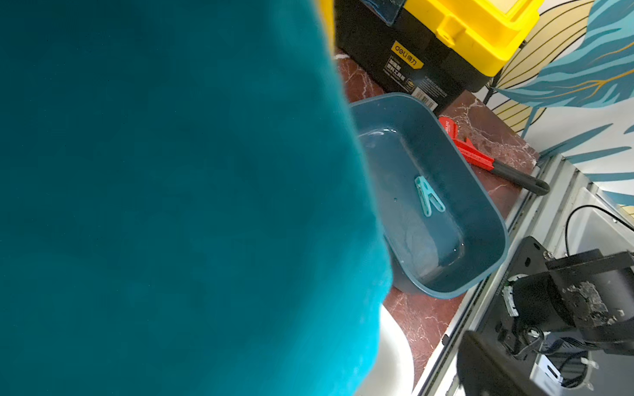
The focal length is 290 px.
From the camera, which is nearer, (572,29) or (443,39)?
(443,39)

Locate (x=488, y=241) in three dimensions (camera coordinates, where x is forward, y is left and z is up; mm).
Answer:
(379, -220, -51)

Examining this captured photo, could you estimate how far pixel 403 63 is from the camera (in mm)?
438

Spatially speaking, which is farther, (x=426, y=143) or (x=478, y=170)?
(x=478, y=170)

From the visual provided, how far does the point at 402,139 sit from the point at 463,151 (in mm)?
107

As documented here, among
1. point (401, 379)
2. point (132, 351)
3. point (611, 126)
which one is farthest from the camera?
point (611, 126)

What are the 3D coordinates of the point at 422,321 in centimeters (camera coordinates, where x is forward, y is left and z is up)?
(36.3, -12.8, -13.9)

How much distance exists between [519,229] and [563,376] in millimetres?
183

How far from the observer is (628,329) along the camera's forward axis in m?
0.267

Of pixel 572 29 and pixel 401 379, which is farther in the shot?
pixel 572 29

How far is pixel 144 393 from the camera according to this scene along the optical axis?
83 mm

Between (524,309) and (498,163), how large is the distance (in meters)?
0.220

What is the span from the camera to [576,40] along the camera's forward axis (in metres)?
0.442

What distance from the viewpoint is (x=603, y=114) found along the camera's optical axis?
47.5cm

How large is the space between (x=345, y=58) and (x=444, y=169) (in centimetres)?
25.0

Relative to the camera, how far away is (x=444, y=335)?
0.365 m

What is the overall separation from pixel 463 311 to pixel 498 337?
1.82 inches

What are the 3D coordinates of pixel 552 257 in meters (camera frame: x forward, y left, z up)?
(0.443, -0.352, -0.082)

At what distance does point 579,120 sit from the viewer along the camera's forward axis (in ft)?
1.649

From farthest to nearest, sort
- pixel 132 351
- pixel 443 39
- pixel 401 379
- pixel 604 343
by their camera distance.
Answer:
1. pixel 443 39
2. pixel 604 343
3. pixel 401 379
4. pixel 132 351

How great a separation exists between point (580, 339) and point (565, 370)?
0.118 metres

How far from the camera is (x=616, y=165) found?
0.508 meters

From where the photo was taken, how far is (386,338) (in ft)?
0.788
